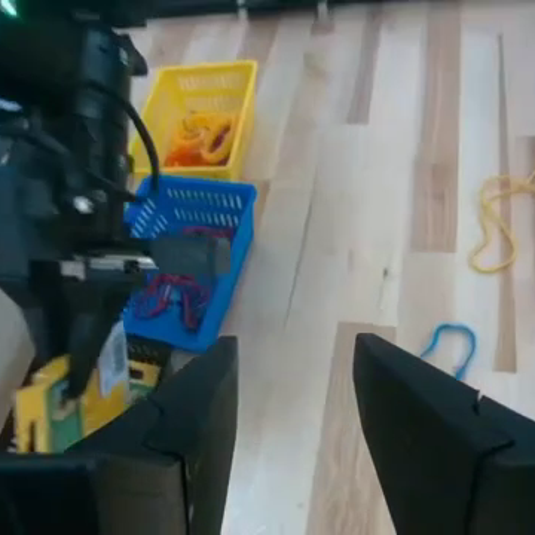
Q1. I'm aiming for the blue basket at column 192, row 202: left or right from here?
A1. left

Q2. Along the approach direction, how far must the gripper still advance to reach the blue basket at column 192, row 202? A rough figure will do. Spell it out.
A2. thirty-five centimetres

